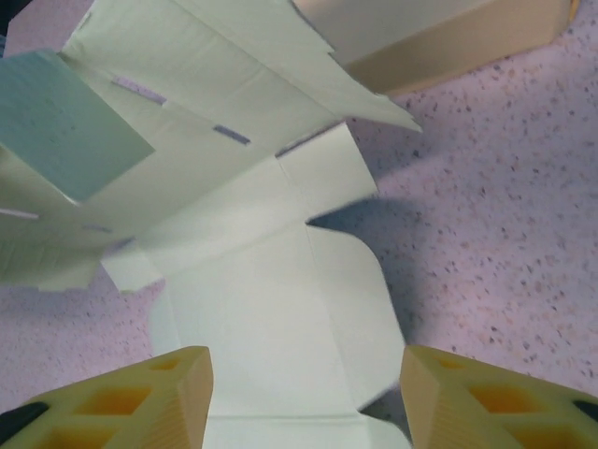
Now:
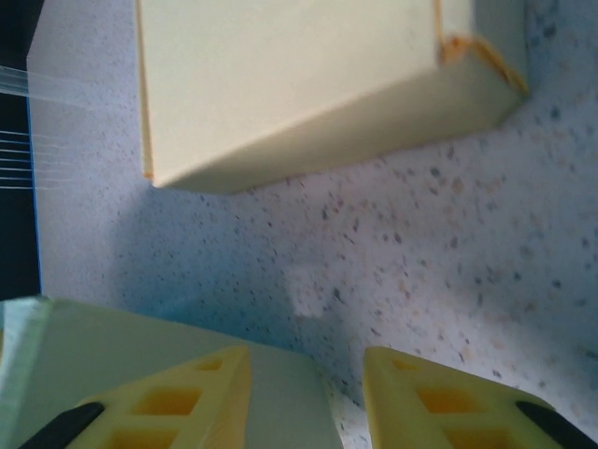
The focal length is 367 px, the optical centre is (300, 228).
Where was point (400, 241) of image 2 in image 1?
[470, 110]
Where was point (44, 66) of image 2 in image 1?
[45, 28]
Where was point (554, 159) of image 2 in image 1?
[570, 52]
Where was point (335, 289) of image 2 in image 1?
[414, 151]
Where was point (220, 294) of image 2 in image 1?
hidden
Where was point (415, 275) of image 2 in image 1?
[480, 128]
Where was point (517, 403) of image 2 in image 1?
on the gripper
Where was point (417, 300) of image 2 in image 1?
[481, 142]
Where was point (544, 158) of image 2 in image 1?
[564, 52]
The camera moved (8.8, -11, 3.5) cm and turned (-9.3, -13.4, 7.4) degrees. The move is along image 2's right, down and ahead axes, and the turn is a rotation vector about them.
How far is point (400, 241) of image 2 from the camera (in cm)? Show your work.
In image 1: (470, 110)
Lens distortion: small
Without the rotation = (470, 110) rotated by (9.3, 13.4, -7.4) degrees = (584, -19)
Disparity in y = -19 − 241 = -260 px
Pixels from centre = -19 − 228 = -247 px
Depth = (focal length × move down − pixels from centre × move ahead) ÷ disparity = (367 × (-11) − (-247) × 3.5) ÷ (-260) = (-4037 − (-864.5)) ÷ (-260) = -3172.5 ÷ (-260) = 12.2 cm
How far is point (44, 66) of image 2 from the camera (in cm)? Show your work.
In image 1: (45, 28)
Lens distortion: small
Without the rotation = (45, 28) rotated by (9.3, 13.4, -7.4) degrees = (114, 6)
Disparity in x = 114 − 44 = 70 px
Pixels from centre = 114 − 300 = -186 px
Depth = (focal length × move right − pixels from centre × move ahead) ÷ disparity = (367 × 8.8 − (-186) × 3.5) ÷ 70 = (3229.6 − (-651)) ÷ 70 = 3880.6 ÷ 70 = 55.4 cm
